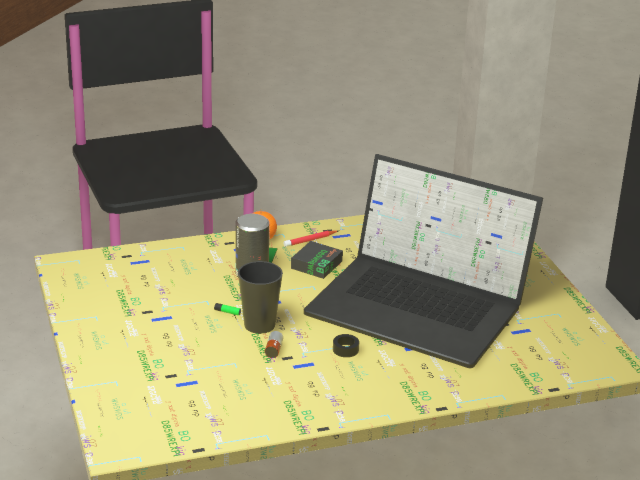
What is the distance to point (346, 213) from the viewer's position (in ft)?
14.84

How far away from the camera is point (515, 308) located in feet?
8.41

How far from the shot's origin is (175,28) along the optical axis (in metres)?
3.82

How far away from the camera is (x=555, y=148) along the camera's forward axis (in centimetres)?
501.2

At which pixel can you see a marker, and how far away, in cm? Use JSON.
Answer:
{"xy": [308, 238], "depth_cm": 277.6}

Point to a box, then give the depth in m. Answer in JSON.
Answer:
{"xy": [316, 259], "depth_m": 2.668}

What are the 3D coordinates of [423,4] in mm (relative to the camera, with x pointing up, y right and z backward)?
(1105, 486, -6315)

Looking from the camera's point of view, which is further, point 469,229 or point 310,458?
point 310,458

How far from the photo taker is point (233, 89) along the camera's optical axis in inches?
212.10

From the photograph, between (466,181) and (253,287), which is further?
(466,181)

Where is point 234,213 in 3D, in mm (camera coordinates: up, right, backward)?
(89, -286, -4498)

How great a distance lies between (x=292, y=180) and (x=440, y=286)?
84.34 inches

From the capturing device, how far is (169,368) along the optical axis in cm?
237.8

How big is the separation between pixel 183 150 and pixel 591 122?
199.7 centimetres

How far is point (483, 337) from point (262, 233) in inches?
18.39

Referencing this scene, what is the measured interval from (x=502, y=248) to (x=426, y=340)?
25.3 centimetres

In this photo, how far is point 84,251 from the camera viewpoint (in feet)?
8.92

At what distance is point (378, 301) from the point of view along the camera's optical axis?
8.424 ft

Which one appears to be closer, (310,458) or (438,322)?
(438,322)
